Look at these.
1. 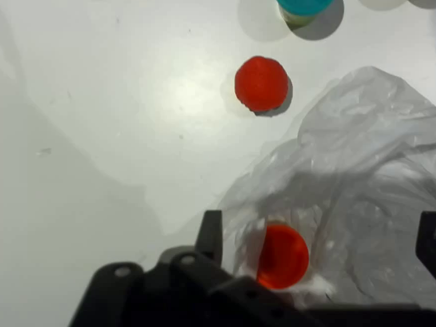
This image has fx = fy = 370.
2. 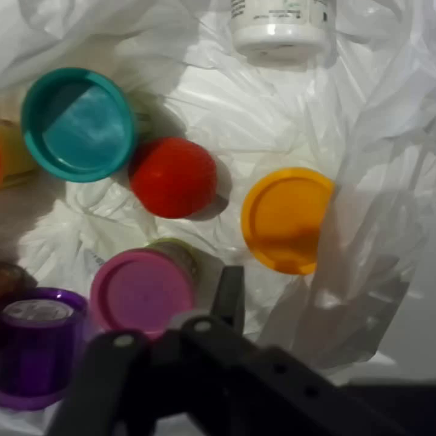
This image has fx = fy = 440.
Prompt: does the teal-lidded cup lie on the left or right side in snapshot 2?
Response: left

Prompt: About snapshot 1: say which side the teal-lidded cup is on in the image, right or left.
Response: right

